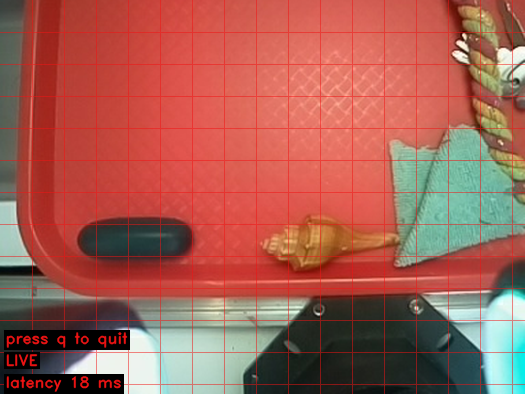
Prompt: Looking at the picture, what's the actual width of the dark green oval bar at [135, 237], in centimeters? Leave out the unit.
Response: 2.4

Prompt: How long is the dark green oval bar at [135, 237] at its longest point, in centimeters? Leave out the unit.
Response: 6.6

